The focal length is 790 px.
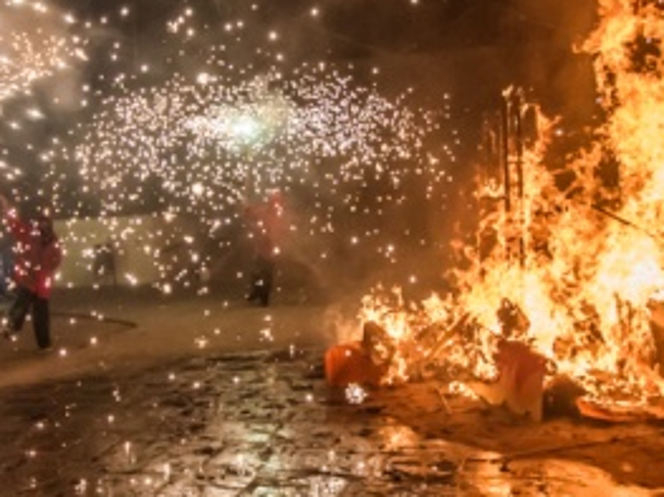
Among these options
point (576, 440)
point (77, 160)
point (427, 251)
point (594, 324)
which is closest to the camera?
point (576, 440)

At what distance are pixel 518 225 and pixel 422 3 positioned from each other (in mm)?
8105

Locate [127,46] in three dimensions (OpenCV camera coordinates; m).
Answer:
(-4.60, -4.53, 17.10)

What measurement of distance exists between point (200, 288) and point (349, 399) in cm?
1065

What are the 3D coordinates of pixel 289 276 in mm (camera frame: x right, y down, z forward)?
(-985, 573, 17136)

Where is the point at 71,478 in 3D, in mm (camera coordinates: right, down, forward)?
(-1851, 1617, 5523)

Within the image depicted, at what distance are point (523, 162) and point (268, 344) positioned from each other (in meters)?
4.13

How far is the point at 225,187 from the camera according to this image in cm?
1768

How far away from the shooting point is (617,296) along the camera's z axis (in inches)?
320

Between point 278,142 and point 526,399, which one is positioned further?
point 278,142

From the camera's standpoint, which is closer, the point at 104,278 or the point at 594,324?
the point at 594,324

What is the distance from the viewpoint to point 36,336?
10.7 m

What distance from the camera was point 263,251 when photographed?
14.2 meters

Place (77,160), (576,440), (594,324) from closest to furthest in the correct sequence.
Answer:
(576,440), (594,324), (77,160)

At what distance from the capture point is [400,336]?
29.4 ft

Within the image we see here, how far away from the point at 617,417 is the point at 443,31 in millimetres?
10182

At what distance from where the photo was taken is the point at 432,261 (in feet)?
51.9

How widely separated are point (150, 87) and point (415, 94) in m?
6.20

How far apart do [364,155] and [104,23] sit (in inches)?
247

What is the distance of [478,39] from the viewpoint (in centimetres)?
1505

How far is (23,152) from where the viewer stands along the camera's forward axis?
60.6 ft

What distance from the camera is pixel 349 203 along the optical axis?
649 inches

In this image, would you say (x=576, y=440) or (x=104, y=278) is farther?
(x=104, y=278)
